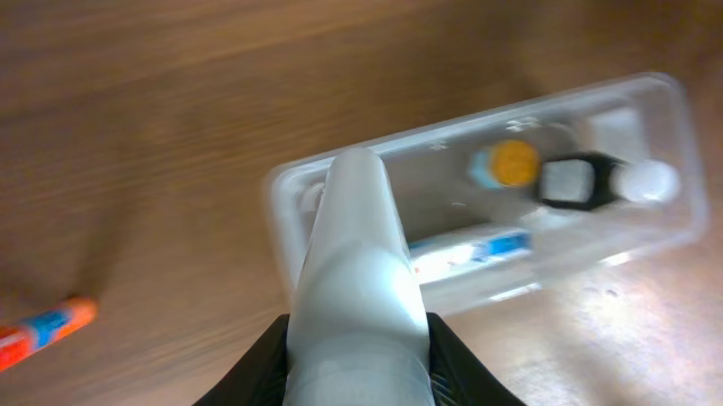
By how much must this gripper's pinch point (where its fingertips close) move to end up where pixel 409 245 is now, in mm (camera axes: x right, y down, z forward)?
(45, 5, 249)

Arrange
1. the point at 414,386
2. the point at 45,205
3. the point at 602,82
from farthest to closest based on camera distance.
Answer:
1. the point at 602,82
2. the point at 45,205
3. the point at 414,386

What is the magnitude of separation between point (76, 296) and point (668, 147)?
544mm

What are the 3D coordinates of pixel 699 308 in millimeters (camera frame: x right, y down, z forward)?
(370, 115, 398)

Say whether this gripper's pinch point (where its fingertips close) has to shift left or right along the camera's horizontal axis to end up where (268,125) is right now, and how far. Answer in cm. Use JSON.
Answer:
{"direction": "left", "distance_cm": 8.8}

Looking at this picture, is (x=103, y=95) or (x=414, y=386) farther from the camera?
(x=103, y=95)

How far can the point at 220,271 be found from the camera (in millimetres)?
344

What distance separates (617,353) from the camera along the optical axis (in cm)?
38.9

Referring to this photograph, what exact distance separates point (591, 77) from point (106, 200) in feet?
1.61

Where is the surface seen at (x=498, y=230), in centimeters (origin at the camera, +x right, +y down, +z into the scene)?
(12.2, 2.4, 32.7)

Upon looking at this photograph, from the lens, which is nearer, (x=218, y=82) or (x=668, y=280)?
(x=218, y=82)

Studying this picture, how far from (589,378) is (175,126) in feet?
1.61

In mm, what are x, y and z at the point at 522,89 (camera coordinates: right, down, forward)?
(163, -116, 370)

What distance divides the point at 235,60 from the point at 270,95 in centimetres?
4.5

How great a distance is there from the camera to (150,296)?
0.34 m

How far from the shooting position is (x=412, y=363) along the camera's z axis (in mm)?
76

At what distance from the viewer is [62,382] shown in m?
0.33

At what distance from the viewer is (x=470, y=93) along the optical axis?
0.36m

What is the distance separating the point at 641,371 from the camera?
0.39 m

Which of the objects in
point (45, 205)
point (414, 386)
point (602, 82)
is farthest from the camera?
point (602, 82)

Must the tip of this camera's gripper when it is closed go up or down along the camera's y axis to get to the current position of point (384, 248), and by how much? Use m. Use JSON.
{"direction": "up", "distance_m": 0.022}

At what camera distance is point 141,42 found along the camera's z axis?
33.3cm

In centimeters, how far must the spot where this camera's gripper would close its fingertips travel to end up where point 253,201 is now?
27.3

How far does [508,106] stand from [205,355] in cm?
38.4

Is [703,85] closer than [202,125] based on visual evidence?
No

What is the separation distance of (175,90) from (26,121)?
0.433ft

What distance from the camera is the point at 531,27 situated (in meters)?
0.37
